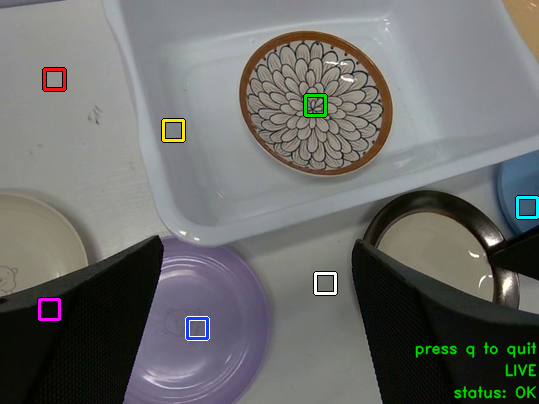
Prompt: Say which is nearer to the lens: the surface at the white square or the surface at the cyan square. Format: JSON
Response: {"answer": "surface at the white square"}

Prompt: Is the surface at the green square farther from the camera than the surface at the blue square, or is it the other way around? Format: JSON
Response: {"answer": "surface at the green square"}

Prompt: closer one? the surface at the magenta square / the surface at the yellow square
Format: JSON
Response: {"answer": "surface at the magenta square"}

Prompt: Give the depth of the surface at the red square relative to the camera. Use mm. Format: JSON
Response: {"answer_mm": 411}

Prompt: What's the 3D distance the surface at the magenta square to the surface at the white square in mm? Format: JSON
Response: {"answer_mm": 367}

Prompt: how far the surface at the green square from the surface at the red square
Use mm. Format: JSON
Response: {"answer_mm": 337}

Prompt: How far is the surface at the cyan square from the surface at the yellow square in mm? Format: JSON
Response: {"answer_mm": 515}

